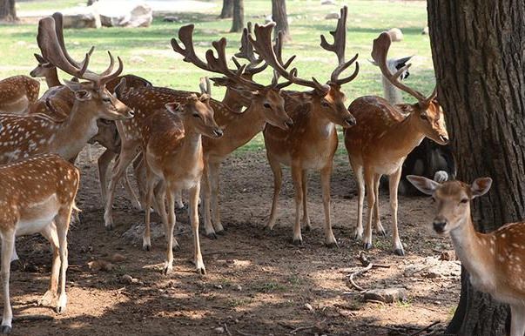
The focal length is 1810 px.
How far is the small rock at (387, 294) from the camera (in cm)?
1332.5
